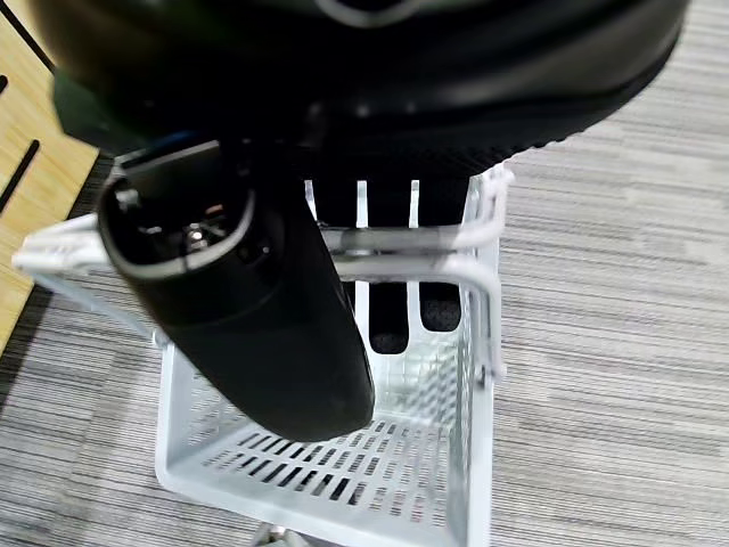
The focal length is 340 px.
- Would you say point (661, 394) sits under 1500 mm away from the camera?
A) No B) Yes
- B
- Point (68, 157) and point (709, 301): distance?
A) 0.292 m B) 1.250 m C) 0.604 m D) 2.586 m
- B
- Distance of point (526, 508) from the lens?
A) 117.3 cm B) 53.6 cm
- B
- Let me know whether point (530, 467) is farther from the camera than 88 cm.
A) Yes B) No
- B
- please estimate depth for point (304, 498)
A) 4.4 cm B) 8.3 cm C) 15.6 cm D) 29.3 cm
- D
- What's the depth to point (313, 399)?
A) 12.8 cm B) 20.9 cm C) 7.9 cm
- C
